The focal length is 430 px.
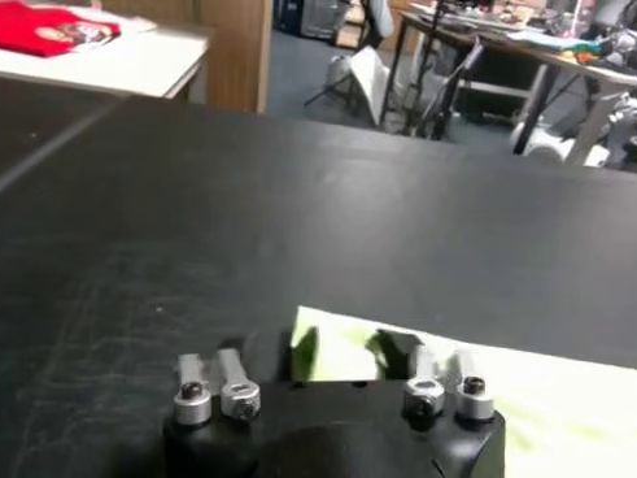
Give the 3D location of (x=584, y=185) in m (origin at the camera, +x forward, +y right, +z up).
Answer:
(0.525, 0.322, 0.065)

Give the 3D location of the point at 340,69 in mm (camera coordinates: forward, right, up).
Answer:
(3731, 190, 1477)

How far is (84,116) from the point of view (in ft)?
1.467

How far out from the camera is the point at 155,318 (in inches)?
9.15

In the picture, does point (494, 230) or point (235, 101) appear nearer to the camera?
point (494, 230)

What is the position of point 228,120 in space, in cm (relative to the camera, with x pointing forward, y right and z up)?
(50.2, -10.6, 14.0)

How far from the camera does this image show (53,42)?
616mm

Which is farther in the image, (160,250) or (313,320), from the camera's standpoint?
(160,250)

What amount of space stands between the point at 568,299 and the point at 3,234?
0.397 meters

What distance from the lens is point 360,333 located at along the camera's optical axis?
23.5 cm

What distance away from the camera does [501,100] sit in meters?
3.820

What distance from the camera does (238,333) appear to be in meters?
0.235

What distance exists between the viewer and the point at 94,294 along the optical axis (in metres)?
0.239

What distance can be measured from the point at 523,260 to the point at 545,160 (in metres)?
0.283

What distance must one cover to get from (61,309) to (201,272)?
81mm

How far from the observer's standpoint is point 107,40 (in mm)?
723

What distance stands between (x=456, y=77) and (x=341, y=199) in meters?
1.954

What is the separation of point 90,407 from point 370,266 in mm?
196

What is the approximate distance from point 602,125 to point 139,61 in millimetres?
1650

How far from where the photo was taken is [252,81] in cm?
96.2

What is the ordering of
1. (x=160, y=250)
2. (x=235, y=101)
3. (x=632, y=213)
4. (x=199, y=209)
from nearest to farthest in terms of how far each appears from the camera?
(x=160, y=250) < (x=199, y=209) < (x=632, y=213) < (x=235, y=101)

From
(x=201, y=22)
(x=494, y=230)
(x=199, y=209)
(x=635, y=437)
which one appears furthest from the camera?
(x=201, y=22)

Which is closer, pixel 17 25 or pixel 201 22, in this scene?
pixel 17 25
